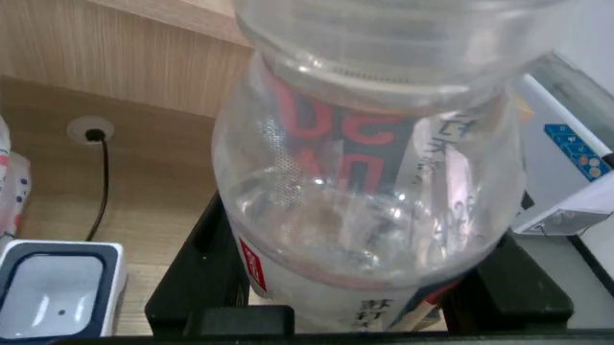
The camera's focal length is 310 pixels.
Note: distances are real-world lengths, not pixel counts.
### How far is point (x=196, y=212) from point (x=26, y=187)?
20.1 centimeters

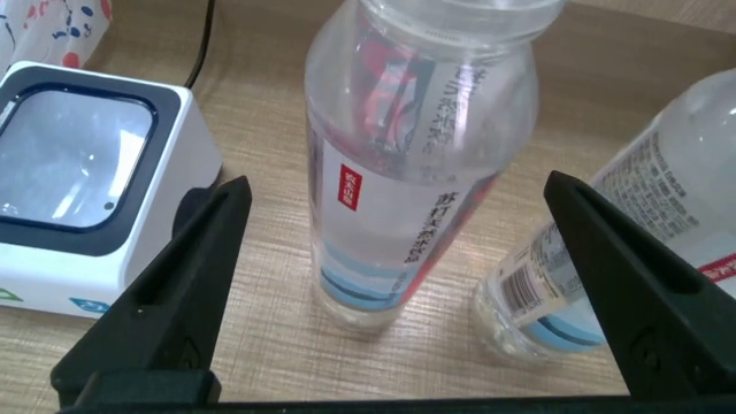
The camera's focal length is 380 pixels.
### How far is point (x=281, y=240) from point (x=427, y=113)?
17.5 centimeters

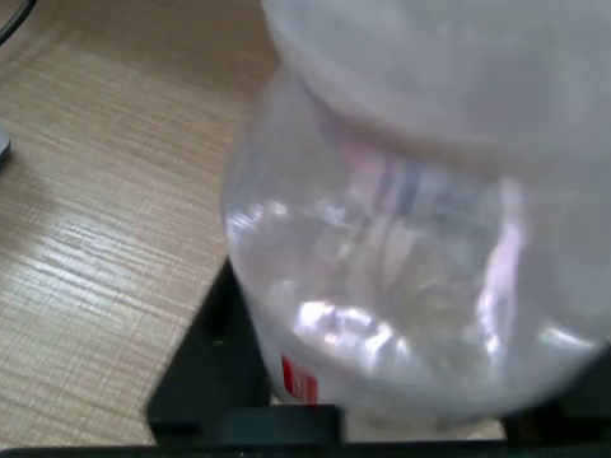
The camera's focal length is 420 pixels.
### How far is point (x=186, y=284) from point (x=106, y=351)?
4.5 centimeters

